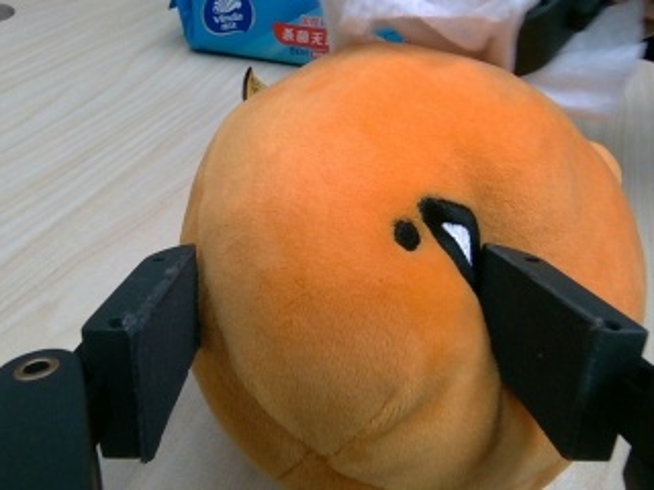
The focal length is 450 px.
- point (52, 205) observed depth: 0.195 m
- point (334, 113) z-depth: 0.088 m
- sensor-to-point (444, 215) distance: 0.085 m
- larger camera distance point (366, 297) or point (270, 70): point (270, 70)
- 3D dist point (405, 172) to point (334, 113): 0.018 m
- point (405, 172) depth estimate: 0.085 m
